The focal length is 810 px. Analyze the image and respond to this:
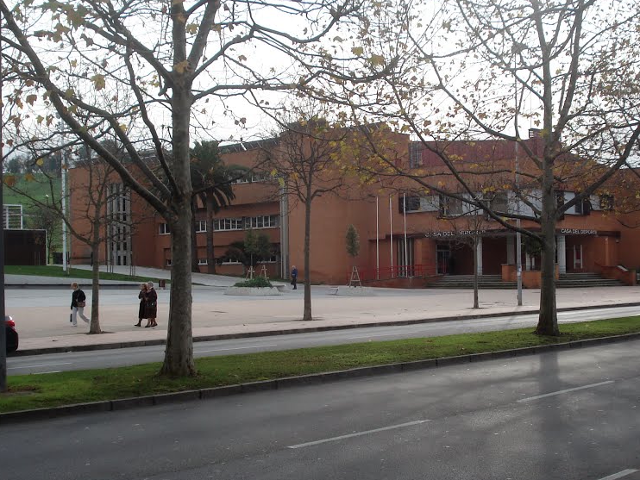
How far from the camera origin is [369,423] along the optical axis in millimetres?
9493

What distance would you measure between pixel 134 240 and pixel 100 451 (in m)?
73.3

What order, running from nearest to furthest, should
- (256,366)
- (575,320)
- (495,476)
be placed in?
(495,476), (256,366), (575,320)

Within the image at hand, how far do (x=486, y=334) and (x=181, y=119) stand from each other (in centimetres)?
1016

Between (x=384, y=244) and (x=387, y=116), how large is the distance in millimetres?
47381

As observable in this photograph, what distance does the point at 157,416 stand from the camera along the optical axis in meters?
10.3

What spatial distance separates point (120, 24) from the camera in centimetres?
1108

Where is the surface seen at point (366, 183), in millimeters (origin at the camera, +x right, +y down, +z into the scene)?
(1015, -1248, 17775)

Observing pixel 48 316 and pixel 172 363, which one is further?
pixel 48 316

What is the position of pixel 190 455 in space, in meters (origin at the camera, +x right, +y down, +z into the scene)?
(-1.28, 2.12, 8.00)

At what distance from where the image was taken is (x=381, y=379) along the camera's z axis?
43.4 feet

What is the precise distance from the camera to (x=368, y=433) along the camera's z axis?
8.89m

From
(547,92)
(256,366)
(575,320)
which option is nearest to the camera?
(256,366)

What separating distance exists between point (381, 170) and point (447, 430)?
10.1 meters

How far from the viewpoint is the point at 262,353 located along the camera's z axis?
1620 cm

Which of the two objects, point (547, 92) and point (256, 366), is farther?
point (547, 92)

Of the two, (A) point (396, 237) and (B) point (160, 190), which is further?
(A) point (396, 237)

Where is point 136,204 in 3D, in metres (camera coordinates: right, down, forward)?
(-13.12, -2.53, 58.75)

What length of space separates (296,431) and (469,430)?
6.36 ft

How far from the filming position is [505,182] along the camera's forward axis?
1999 centimetres

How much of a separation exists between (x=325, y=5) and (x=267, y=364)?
614cm

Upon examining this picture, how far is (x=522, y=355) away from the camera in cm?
1628

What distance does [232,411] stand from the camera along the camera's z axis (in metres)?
10.5
